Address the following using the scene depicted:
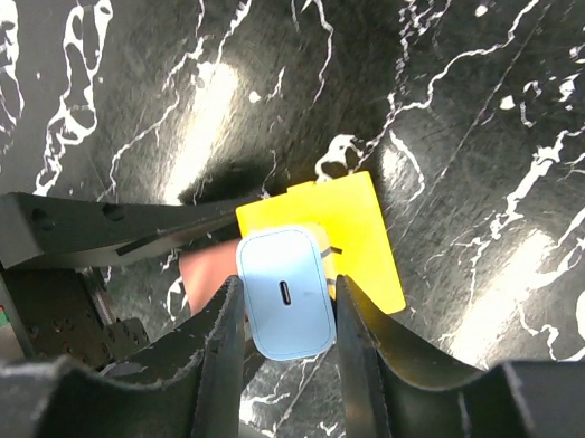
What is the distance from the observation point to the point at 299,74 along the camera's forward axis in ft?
0.79

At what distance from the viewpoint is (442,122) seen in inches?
9.34

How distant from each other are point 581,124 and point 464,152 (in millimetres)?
60

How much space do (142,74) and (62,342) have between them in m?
0.17

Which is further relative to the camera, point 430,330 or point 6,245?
point 430,330

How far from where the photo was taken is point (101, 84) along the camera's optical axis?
25.8 cm

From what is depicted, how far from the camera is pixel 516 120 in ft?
0.76

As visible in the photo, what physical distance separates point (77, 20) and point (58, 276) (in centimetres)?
16.7

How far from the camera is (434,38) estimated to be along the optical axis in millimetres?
229

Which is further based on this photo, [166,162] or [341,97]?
[166,162]

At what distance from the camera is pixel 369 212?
17.7cm

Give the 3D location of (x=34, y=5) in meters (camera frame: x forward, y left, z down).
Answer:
(0.253, 0.148, -0.123)

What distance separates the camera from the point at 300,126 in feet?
0.81

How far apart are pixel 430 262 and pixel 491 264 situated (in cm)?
3.5

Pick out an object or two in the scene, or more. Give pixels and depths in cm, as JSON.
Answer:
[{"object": "pale-blue plug", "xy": [286, 312], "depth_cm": 14.0}]

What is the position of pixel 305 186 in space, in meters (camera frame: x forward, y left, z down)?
(0.187, -0.006, -0.014)

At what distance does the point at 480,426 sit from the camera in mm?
39
